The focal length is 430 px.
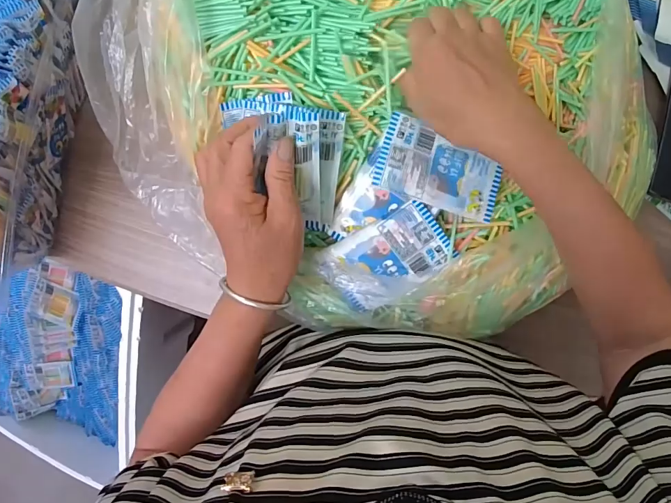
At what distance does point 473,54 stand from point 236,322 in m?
0.275

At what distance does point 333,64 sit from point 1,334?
71.7 centimetres

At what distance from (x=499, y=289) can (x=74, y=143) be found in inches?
20.36

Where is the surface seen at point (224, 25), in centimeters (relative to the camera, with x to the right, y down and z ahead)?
(-9.5, -18.8, 31.6)

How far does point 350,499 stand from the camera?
0.199 meters

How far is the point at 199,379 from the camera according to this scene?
13.23 inches

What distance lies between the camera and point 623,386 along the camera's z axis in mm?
250

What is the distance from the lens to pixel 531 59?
35.0 centimetres

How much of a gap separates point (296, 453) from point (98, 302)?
0.551 metres

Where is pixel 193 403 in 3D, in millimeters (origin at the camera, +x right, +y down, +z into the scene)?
(-120, 132, 337)

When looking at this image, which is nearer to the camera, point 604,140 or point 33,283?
point 604,140

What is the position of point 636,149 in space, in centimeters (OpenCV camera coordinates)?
(29.5, -9.1, 33.6)

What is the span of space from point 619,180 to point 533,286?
0.443 feet

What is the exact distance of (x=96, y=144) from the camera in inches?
18.30

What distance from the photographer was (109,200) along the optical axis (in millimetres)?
471

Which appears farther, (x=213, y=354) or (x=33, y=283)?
(x=33, y=283)

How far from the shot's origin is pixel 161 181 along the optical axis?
366 mm

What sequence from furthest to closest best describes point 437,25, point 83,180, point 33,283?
point 33,283, point 83,180, point 437,25

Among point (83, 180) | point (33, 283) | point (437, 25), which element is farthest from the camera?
point (33, 283)

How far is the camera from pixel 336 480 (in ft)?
0.680

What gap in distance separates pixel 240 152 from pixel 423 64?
155 mm

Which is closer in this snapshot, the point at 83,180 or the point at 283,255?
the point at 283,255

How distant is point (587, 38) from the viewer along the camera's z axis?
0.325 meters
